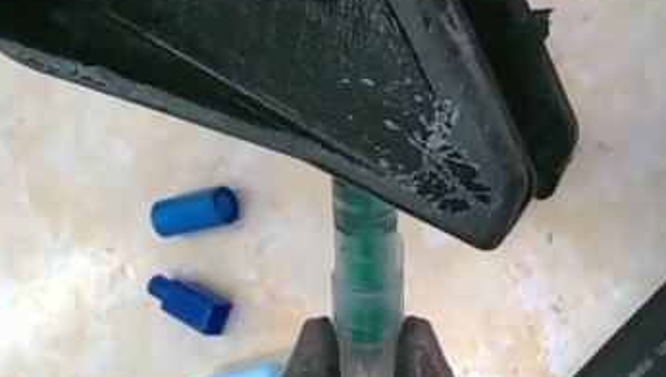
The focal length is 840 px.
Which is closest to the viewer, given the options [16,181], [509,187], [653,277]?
[509,187]

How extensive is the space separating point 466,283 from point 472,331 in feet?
0.051

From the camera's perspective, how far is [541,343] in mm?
252

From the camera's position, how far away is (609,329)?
0.793 feet

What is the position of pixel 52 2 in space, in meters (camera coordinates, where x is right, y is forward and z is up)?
(-0.037, 0.116, 0.025)

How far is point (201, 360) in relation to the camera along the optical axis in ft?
1.038

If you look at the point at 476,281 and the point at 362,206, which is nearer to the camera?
the point at 362,206

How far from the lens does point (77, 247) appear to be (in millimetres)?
358

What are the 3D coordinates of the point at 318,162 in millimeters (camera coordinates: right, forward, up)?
(-2, 106, 3)

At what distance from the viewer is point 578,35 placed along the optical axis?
0.859 ft

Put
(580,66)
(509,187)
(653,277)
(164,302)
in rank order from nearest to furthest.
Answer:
(509,187) → (653,277) → (580,66) → (164,302)

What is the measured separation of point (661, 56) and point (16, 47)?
195 millimetres

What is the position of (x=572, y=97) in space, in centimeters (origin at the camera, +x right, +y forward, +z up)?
(7.6, 25.9, 2.9)

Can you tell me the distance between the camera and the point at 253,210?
315 millimetres

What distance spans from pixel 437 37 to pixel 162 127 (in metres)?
0.265

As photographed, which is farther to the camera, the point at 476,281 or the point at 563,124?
the point at 476,281

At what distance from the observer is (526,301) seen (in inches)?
10.08

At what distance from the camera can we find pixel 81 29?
0.115 metres

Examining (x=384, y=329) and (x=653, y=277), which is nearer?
(x=384, y=329)

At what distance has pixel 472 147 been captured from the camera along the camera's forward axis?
95 millimetres

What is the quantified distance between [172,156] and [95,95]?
0.177ft

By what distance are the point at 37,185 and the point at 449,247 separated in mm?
198

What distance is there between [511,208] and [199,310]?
0.224 meters
